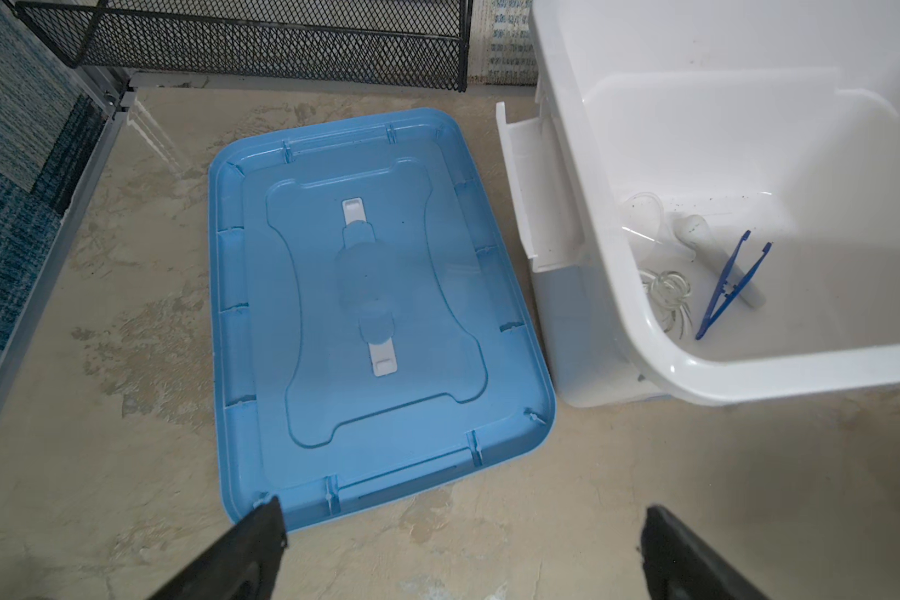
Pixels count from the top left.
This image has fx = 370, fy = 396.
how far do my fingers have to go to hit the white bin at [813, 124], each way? Right by 30.2 cm, then up by 8.5 cm, then forward by 28.1 cm
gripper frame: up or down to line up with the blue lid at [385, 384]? Down
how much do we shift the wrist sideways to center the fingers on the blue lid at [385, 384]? Left by 5.7 cm
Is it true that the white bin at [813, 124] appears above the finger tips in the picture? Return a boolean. True
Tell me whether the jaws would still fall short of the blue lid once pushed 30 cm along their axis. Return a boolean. False
